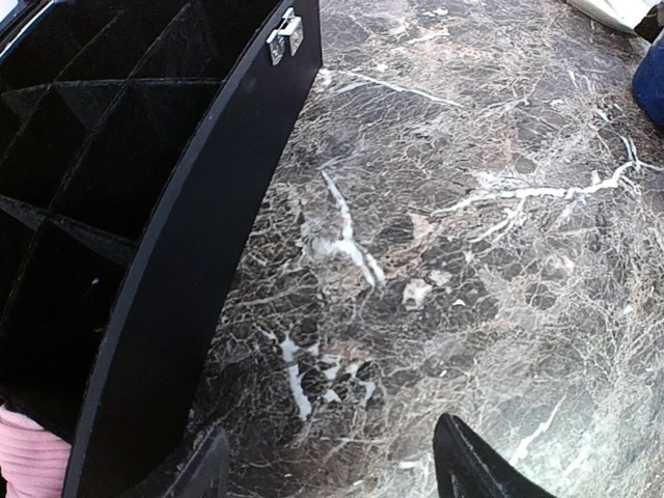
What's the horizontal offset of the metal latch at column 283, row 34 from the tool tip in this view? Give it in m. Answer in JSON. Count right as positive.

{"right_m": -0.020}

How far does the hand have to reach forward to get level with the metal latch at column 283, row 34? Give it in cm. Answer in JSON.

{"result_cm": 10.4}

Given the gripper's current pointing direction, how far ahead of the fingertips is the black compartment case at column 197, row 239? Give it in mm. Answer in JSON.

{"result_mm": 58}

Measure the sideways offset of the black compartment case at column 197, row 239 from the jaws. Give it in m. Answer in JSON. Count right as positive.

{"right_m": -0.050}

